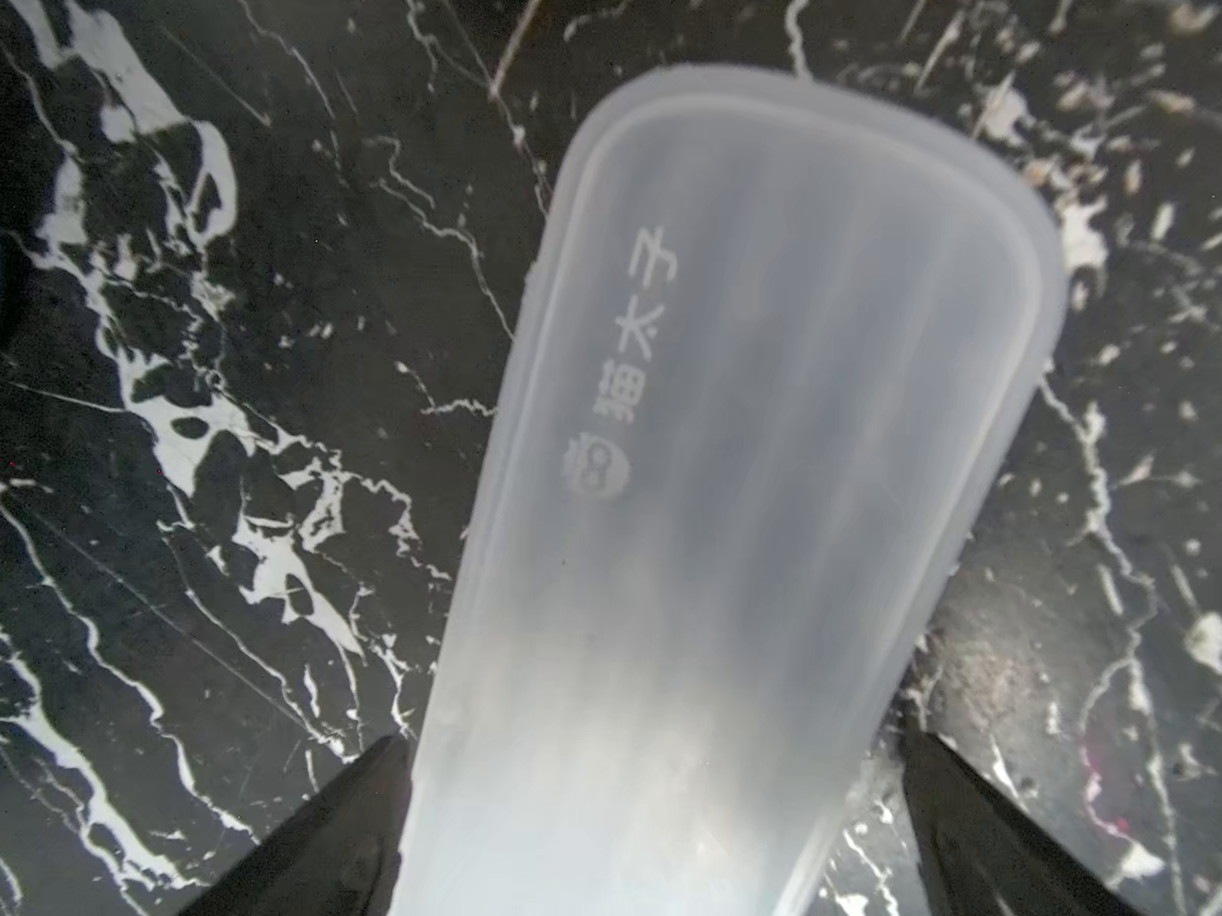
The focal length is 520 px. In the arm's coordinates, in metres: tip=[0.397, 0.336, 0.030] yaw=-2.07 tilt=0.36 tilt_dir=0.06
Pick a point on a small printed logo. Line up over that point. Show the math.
Small printed logo: at (594, 464)
Where the gripper would land: (678, 706)
Gap right in the picture ≈ -0.017 m
Gap up in the picture ≈ 0.048 m
Picture right, in the arm's axes = (cos(yaw), sin(yaw)) = (cos(-2.07), sin(-2.07)) = (-0.479, -0.878)
Picture up, in the arm's axes = (-sin(yaw), cos(yaw)) = (0.878, -0.479)
Move = gap right × picture right + gap up × picture up = -0.017 × (-0.479, -0.878) + 0.048 × (0.878, -0.479) = (0.050, -0.008) m
Target = tip + move = (0.397, 0.336) + (0.050, -0.008) = (0.447, 0.328) m
Distance to move = √(0.050² + (-0.008)²) = 0.051 m
Lined up before the move (within 0.02 m)? 0.051 ≥ 0.02, so no
